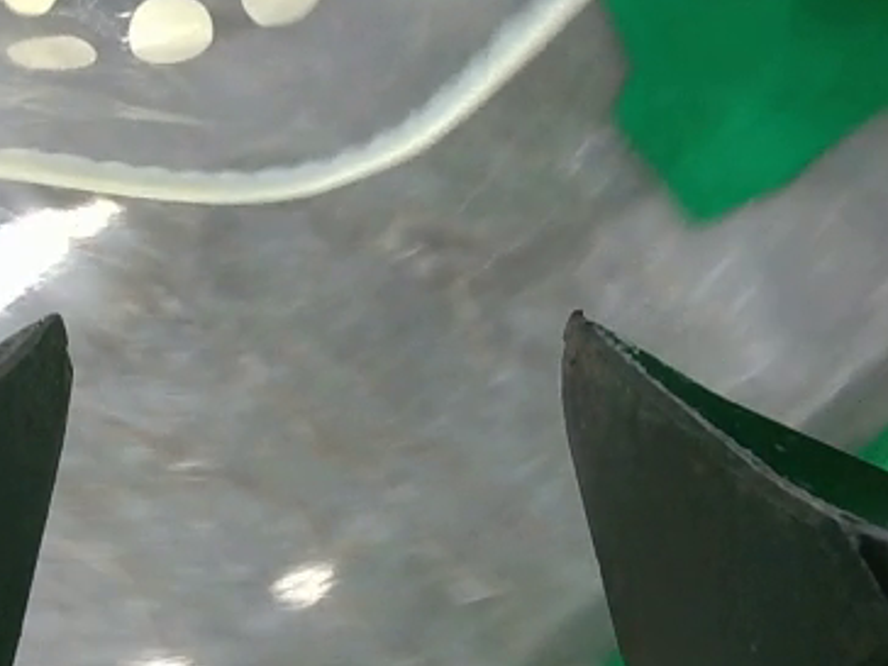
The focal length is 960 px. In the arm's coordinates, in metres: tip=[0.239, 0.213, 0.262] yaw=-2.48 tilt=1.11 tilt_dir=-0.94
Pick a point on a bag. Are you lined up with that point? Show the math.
Bag: pixel (25, 37)
Going straight down, the gripper lands at: (283, 410)
Gap right in the image ≈ -0.111 m
Gap up in the image ≈ 0.156 m
Image right, in the arm's axes = (cos(yaw), sin(yaw)) = (cos(-2.48), sin(-2.48)) = (-0.789, -0.614)
Image up, in the arm's axes = (-sin(yaw), cos(yaw)) = (0.614, -0.789)
Move = gap right × image right + gap up × image up = -0.111 × (-0.789, -0.614) + 0.156 × (0.614, -0.789) = (0.183, -0.055) m
New position = tip + move = (0.239, 0.213) + (0.183, -0.055) = (0.422, 0.158) m
Distance to move = √(0.183² + (-0.055)²) = 0.191 m
Lined up (within 0.02 m)? 0.191 ≥ 0.02, so no
